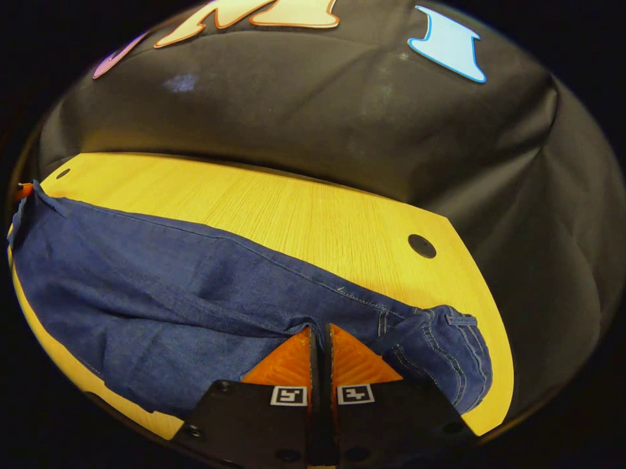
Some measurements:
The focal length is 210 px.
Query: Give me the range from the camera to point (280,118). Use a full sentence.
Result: From the lens, point (280,118) is about 11.9 inches away.
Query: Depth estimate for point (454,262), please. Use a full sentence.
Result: The scene depth at point (454,262) is 12.1 inches.
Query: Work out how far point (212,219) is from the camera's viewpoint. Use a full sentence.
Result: Point (212,219) lies at roughly 10.0 inches from the camera.
